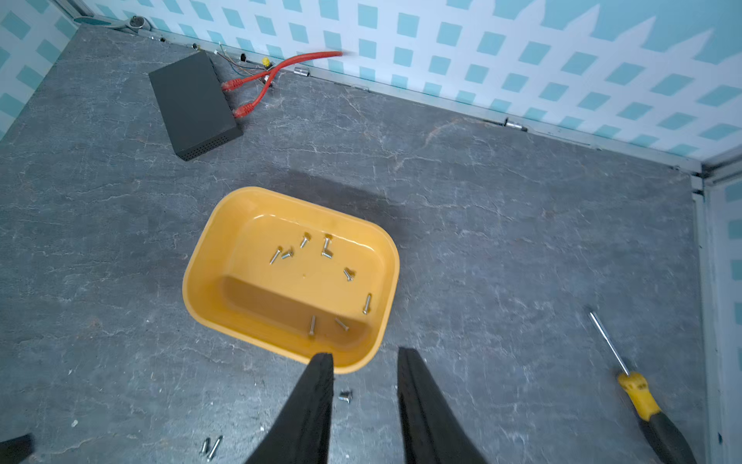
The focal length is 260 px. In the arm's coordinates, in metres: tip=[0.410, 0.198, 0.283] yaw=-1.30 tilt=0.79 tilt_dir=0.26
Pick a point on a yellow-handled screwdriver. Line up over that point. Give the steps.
Yellow-handled screwdriver: at (666, 439)
Spot straight below the gripper: (365, 333)
Offset right in the image ≈ 0.345 m
Offset up in the image ≈ -0.103 m
Image right, in the arm's axes = (cos(yaw), sin(yaw)) = (cos(-1.30), sin(-1.30)) = (0.267, -0.964)
Image up, in the arm's axes = (-sin(yaw), cos(yaw)) = (0.964, 0.267)
Move = offset right * image right + offset up * image up = 0.345 * (0.267, -0.964) + (-0.103) * (0.964, 0.267) = (-0.007, -0.360) m
Target = tip + move = (0.410, 0.198) + (-0.007, -0.360) = (0.403, -0.162) m
Distance to move = sqrt((-0.007)^2 + (-0.360)^2) = 0.360 m
Lined up already (within 0.02 m)? 0.360 >= 0.02, so no
